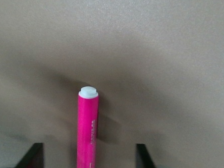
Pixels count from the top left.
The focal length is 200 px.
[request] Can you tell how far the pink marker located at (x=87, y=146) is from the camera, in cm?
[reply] 15.4 cm
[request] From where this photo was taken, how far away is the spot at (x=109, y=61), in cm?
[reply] 14.7 cm
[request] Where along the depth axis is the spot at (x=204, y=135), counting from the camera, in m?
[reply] 0.167 m
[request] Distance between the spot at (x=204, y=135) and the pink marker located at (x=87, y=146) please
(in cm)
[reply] 9.7 cm
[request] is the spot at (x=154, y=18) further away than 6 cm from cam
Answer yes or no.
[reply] yes
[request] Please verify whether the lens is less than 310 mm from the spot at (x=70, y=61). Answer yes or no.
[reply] yes
